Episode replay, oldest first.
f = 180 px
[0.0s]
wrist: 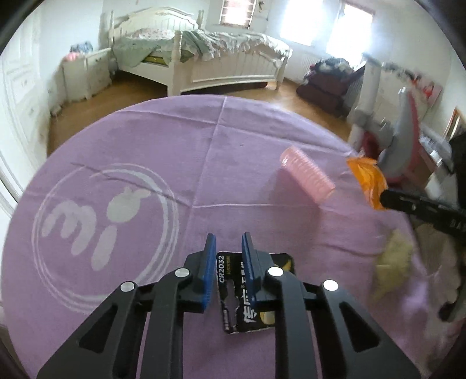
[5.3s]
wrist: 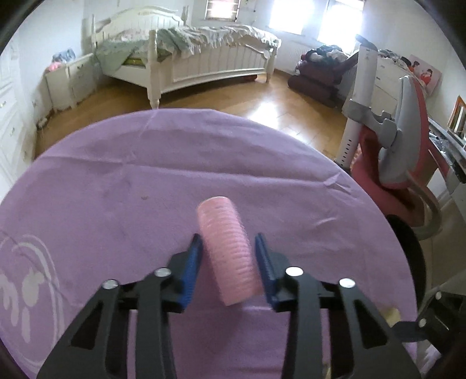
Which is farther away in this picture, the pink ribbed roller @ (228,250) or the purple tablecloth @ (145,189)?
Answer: purple tablecloth
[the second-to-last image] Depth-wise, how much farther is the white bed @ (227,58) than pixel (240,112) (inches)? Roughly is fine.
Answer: 43
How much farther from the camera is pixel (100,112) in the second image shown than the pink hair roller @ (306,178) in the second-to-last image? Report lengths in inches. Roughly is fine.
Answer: 43
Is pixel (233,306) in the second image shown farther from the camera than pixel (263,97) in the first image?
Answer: no
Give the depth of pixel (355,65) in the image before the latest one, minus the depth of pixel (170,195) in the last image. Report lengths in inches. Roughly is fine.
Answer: 61
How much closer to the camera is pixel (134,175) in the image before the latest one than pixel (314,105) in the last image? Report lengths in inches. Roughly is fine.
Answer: 73
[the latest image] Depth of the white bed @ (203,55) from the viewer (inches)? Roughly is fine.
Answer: 48
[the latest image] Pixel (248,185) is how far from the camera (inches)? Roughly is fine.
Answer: 6
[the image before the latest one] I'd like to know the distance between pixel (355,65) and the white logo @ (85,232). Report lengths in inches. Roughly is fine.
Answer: 129
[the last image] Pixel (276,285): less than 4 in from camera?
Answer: yes
